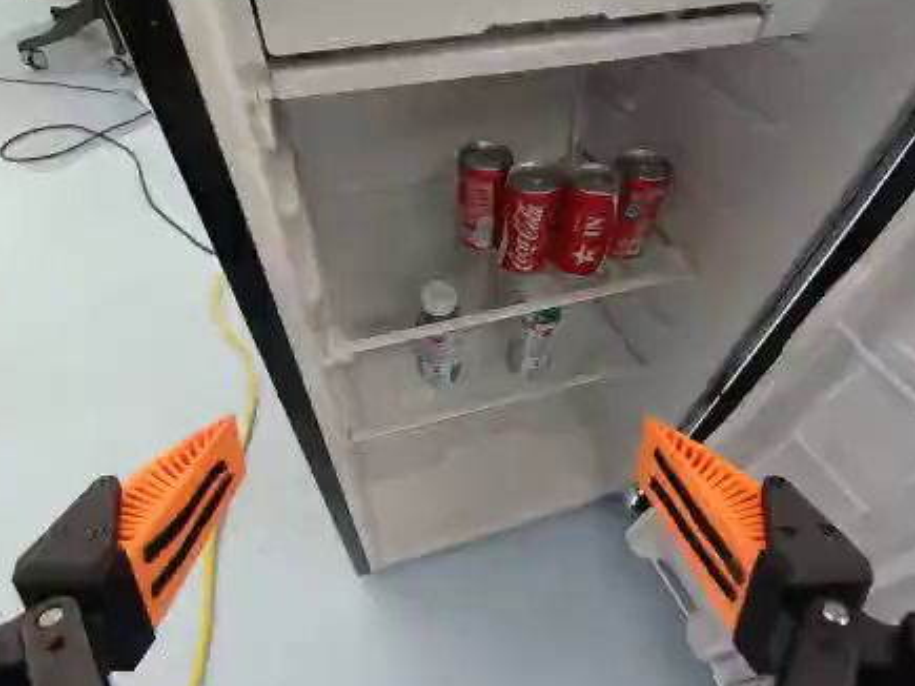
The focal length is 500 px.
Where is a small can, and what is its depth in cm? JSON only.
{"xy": [484, 163], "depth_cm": 49.2}
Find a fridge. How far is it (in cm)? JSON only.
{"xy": [821, 1], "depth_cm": 34.7}
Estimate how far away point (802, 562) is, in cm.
11.0
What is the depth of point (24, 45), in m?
1.712
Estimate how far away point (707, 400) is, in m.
0.579
